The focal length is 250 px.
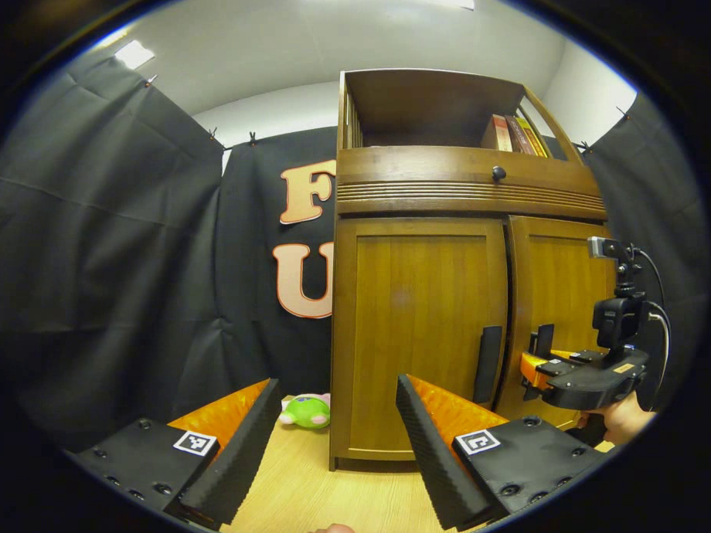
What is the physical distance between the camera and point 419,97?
1.996 ft

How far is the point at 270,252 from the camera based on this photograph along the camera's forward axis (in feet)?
3.282

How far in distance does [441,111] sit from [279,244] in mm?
871

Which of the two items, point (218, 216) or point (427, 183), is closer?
point (427, 183)

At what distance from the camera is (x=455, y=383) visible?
0.343 metres

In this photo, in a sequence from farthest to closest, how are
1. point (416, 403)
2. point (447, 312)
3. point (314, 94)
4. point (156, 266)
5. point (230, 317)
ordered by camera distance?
point (314, 94), point (230, 317), point (156, 266), point (447, 312), point (416, 403)

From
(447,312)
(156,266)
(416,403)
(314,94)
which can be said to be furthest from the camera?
(314,94)

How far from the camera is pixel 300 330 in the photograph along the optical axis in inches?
37.81

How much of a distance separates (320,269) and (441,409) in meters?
0.871

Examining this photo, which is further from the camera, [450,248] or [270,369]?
[270,369]

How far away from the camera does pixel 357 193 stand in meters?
0.399

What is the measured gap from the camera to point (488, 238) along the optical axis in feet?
1.184

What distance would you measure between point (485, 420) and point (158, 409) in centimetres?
103.4

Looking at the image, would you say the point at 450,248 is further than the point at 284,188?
No

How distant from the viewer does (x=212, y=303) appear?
0.924 metres

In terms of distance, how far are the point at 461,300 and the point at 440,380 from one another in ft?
0.501

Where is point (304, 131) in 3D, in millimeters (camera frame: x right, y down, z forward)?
(-248, -799, 1091)

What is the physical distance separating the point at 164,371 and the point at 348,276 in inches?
32.32

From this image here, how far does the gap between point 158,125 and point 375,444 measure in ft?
4.226

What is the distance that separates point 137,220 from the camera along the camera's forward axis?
572mm

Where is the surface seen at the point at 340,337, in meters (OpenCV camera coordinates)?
(-0.023, 0.129, 0.382)

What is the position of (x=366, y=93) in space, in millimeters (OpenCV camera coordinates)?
(51, -632, 611)

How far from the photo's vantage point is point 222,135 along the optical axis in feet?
3.833
